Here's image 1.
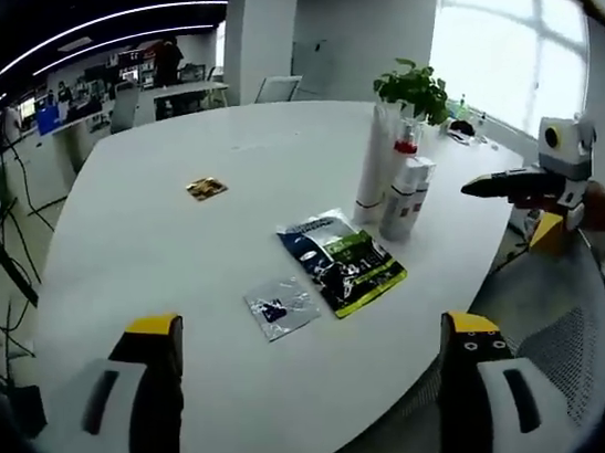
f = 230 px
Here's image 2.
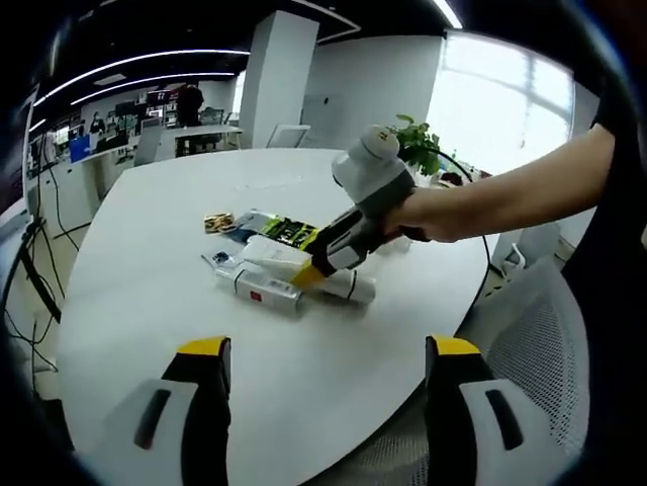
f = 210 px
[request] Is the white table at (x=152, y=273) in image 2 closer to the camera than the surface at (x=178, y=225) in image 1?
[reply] Yes.
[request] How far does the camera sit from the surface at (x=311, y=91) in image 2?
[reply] 125.1 inches.
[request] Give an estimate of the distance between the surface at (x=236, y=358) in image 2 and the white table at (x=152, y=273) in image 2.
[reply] 7.8 inches.
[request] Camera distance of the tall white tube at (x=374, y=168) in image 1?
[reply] 12.0 inches.
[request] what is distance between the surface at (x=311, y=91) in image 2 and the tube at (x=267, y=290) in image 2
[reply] 159.7 inches.
